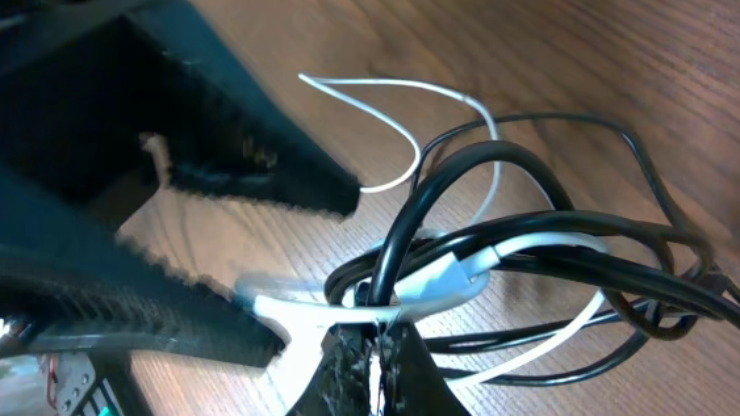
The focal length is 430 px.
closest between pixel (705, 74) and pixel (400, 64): pixel (705, 74)
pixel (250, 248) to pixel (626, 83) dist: 29.3 cm
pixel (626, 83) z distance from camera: 24.3 cm
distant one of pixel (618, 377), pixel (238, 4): pixel (238, 4)
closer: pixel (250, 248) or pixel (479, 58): pixel (479, 58)
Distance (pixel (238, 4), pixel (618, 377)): 41.6 cm
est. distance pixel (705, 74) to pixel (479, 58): 12.4 cm
